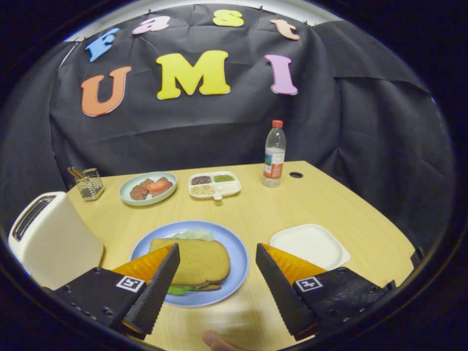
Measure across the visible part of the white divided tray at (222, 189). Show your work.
Actual span ≈ 16.4 cm
Opposite edges: (188, 188), (240, 183)
Apparent span = √((240 − 188)² + (188 − 183)²) = 52 px
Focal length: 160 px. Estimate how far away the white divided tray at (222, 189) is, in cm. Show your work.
Distance from the camera = focal length × actual span ÷ apparent span = 160 × 16.4 ÷ 52 = 50.5 cm
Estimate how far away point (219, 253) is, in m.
0.21
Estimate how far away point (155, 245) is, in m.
0.23
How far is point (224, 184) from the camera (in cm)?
49.6
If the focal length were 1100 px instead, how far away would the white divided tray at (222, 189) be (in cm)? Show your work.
Distance from the camera = focal length × actual span ÷ apparent span = 1100 × 16.4 ÷ 52 = 346.9 cm
